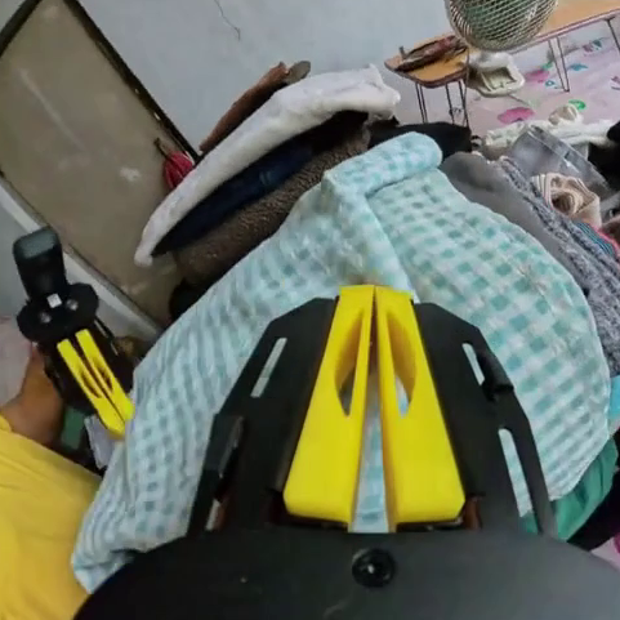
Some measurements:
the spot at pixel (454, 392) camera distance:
7.6 cm.
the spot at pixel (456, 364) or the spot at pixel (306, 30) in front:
The spot at pixel (456, 364).
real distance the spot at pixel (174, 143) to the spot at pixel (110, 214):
44.1 cm.
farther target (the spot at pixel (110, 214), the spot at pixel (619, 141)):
The spot at pixel (110, 214).
